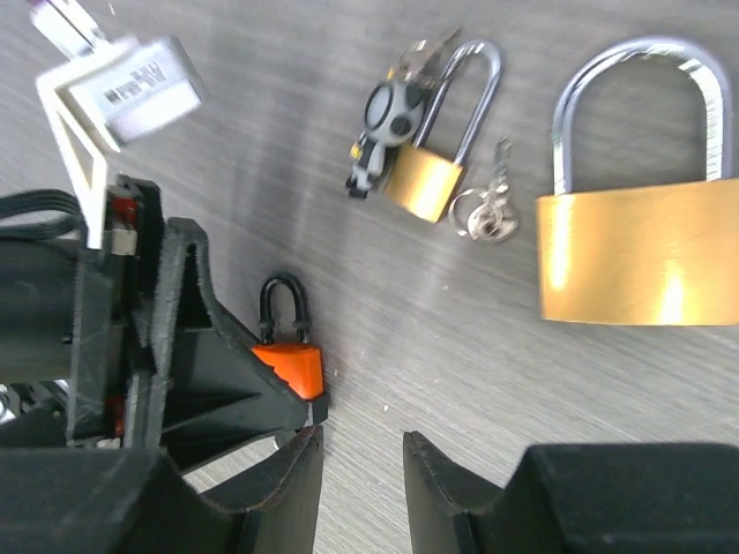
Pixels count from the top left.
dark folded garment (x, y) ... Dark folded garment not found
small brass padlock in frame ... Yep
